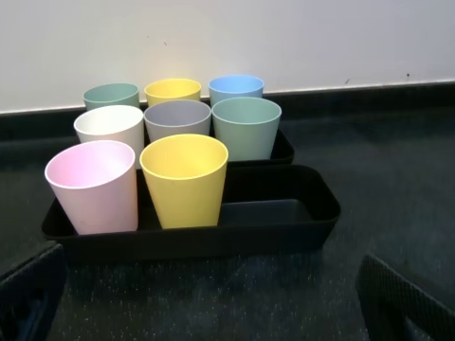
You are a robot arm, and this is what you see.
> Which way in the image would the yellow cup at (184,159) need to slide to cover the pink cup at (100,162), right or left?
left
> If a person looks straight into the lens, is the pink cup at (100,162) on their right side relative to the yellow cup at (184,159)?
yes
